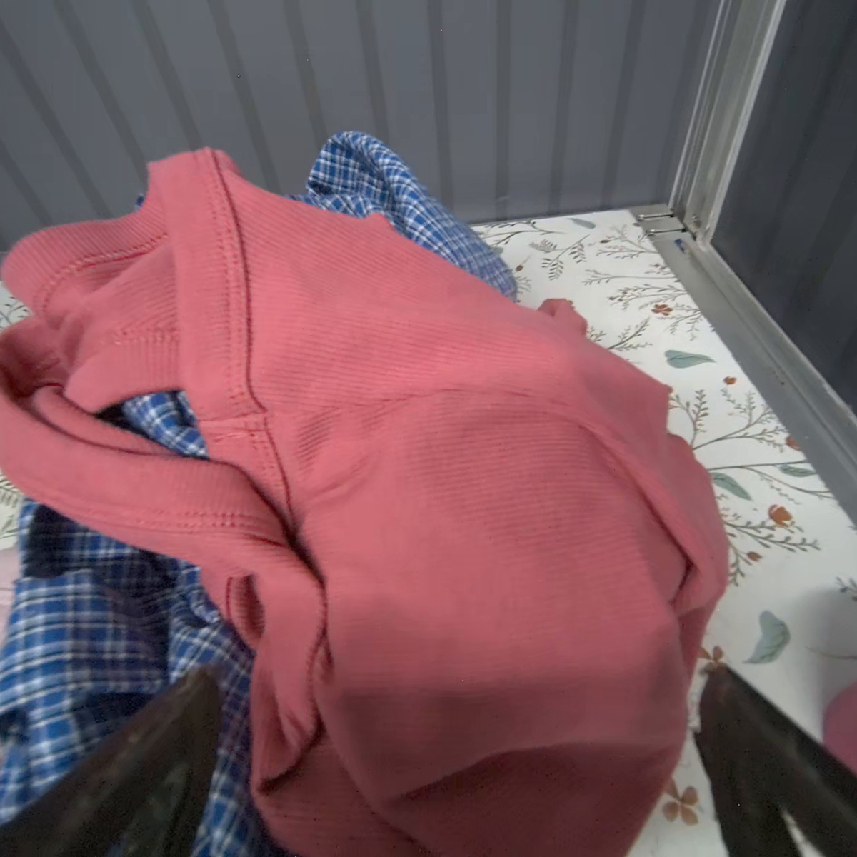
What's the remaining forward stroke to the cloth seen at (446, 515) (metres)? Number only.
0.037
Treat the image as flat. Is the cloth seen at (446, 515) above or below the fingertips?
above
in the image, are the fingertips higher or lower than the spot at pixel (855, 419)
lower
